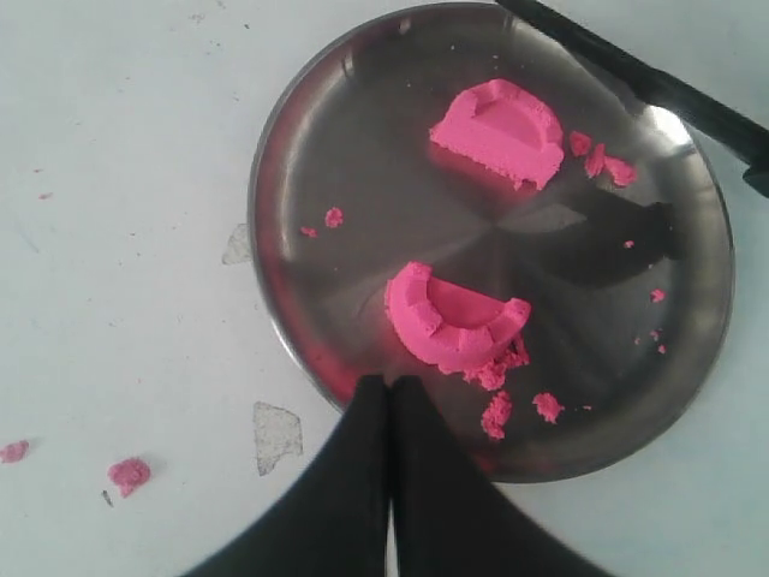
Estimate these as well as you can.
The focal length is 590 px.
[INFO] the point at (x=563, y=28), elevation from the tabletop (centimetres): 2.4
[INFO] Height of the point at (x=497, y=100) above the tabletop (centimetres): 1.8
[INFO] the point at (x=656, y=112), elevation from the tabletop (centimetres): 1.7
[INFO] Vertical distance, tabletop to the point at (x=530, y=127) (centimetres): 1.7
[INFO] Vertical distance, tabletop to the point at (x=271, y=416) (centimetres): 0.0
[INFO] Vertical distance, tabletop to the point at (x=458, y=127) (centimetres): 1.6
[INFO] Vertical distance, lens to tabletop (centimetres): 28.8
